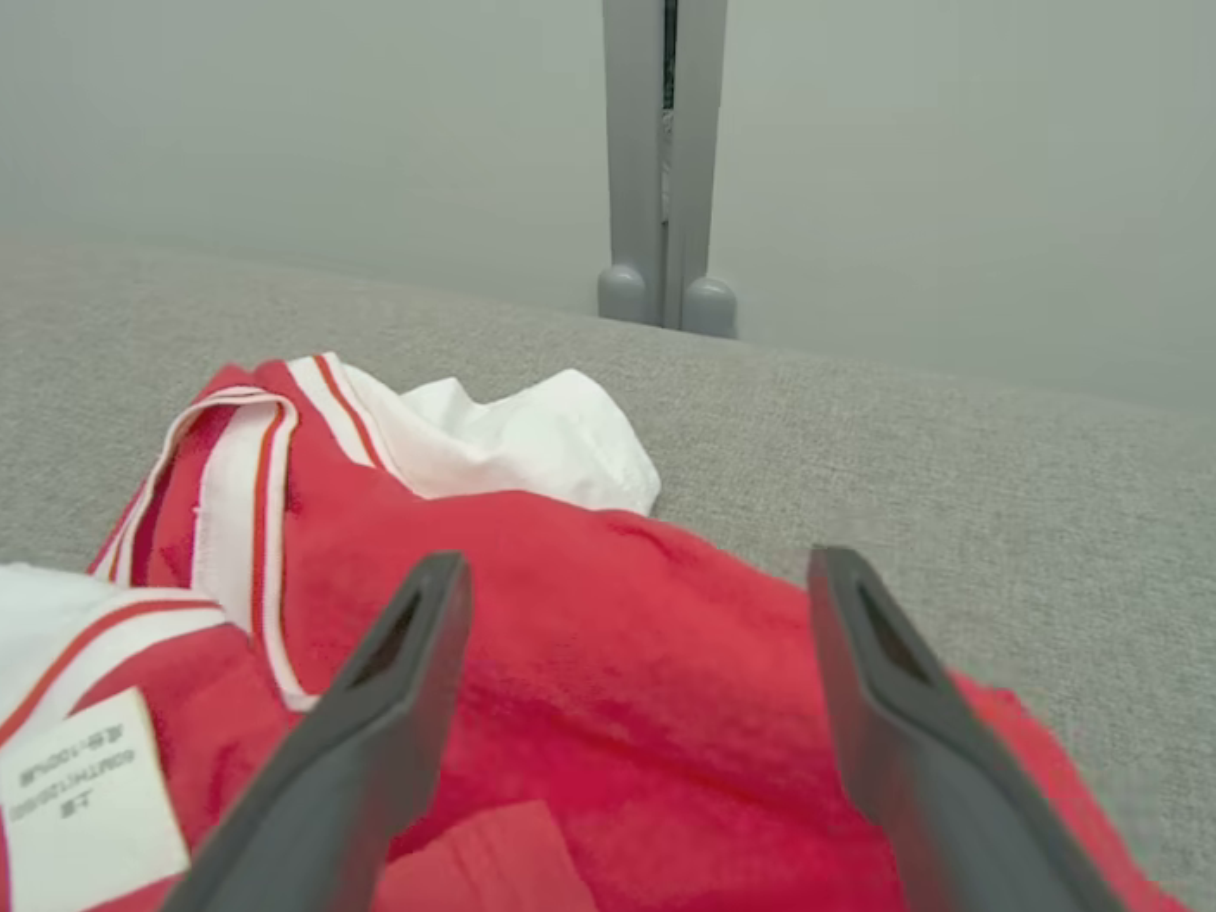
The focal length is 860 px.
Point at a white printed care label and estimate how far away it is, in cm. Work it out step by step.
Position in the image: (95, 842)
Opposite edges: (7, 841), (163, 779)
Span in the image = √((163 - 7)² + (841 - 779)²) = 168 px
True span ≈ 2.7 cm
Depth = focal length · true span / span in the image = 860 · 2.7 / 168 = 13.8 cm
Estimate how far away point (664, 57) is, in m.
0.535
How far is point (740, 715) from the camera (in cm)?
15.6
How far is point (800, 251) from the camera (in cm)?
58.3
